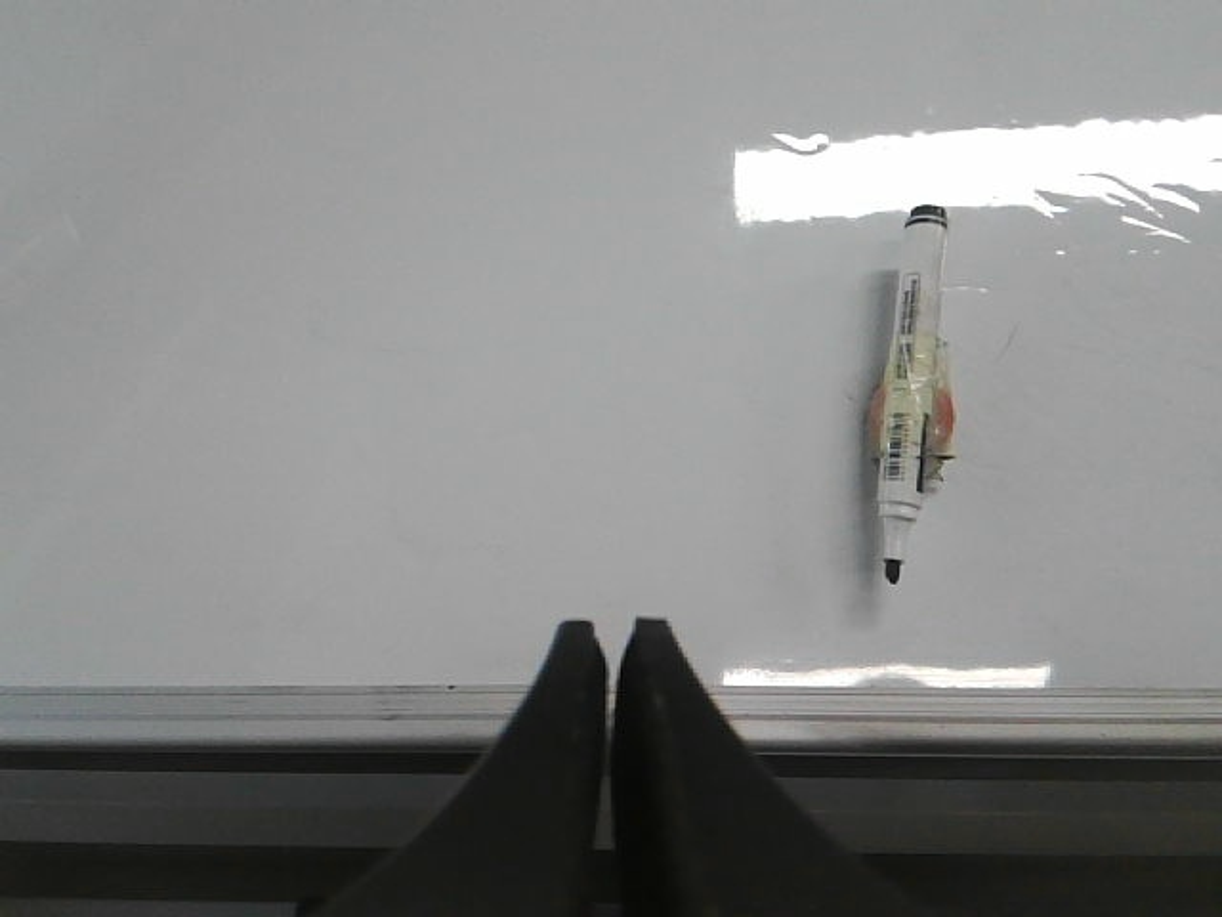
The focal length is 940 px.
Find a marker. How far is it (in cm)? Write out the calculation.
Location: (909, 415)
Opposite edges: (911, 211), (911, 528)
Apparent size = 528 - 211 = 317 px
Physical size ≈ 11.7 cm
Distance from the camera = focal length · physical size / apparent size = 940 · 11.7 / 317 = 34.7 cm
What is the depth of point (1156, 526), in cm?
33.2
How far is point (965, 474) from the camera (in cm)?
33.9
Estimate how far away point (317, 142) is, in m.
0.40
